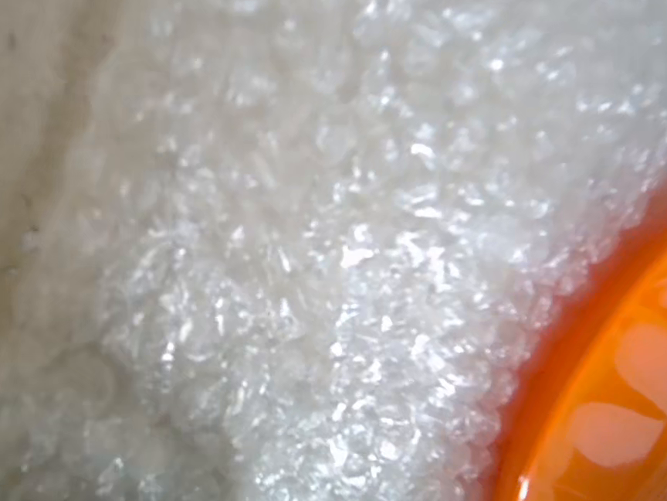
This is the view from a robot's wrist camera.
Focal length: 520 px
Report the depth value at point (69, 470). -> 7.9 centimetres
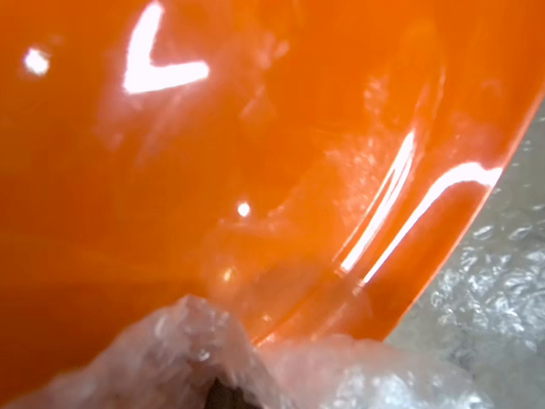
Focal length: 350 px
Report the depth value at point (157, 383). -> 8.5 centimetres
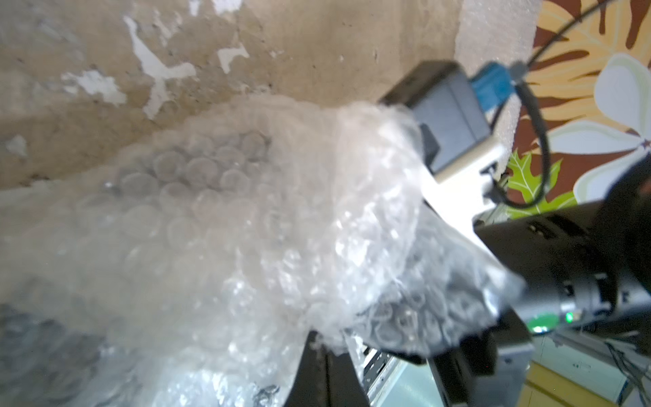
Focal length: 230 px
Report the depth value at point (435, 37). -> 22.1 centimetres
